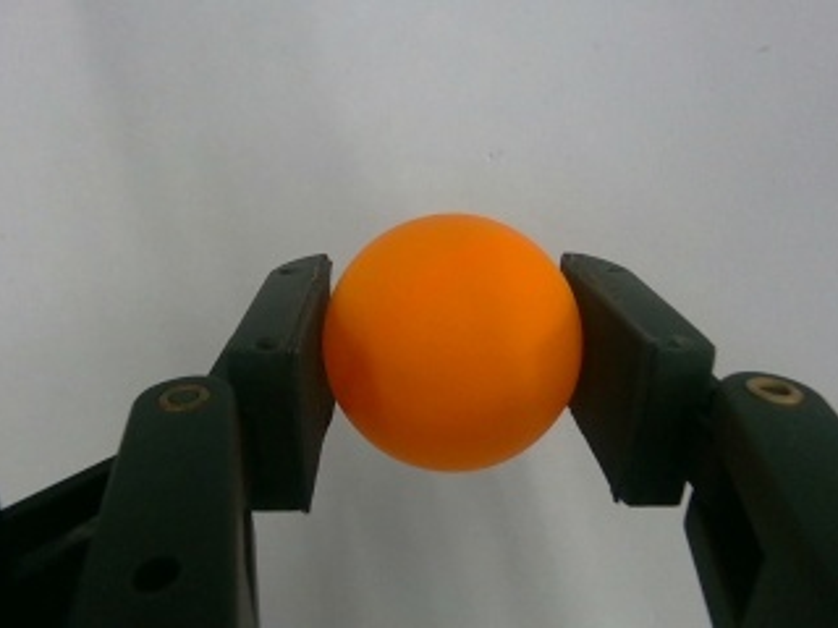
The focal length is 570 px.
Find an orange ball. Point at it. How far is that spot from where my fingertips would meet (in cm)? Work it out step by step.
Where the fingertips would meet: pixel (450, 346), depth ≈ 11.2 cm
Orange ball: pixel (454, 333), depth ≈ 8.6 cm
Forward = object depth - fingertip depth = 8.6 - 11.2 = -2.6 cm
Right of the fingertips ≈ -0.1 cm
Down from the fingertips ≈ -0.3 cm
Straight-line distance = √(forward² + right² + down²) = √((-2.6)² + (-0.1)² + (-0.3)²) = 2.6 cm
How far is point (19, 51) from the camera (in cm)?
17.4
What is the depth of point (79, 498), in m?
0.068
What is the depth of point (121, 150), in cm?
17.1
